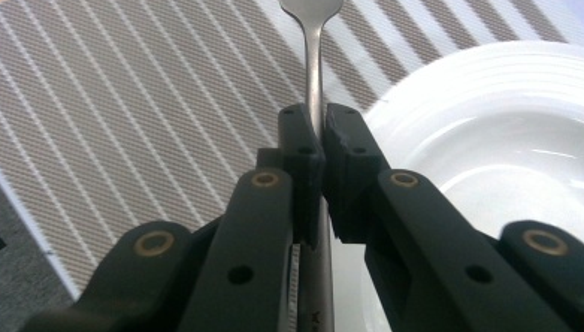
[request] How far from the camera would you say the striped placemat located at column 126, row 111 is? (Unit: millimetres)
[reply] 156 mm.
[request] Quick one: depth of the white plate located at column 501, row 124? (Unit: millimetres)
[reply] 149 mm.
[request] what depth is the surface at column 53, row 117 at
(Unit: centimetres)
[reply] 15.2 cm.
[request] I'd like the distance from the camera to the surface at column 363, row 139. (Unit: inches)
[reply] 3.5 in.
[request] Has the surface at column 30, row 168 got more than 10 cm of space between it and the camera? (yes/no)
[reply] Yes.
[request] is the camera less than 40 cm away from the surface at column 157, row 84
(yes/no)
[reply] Yes.
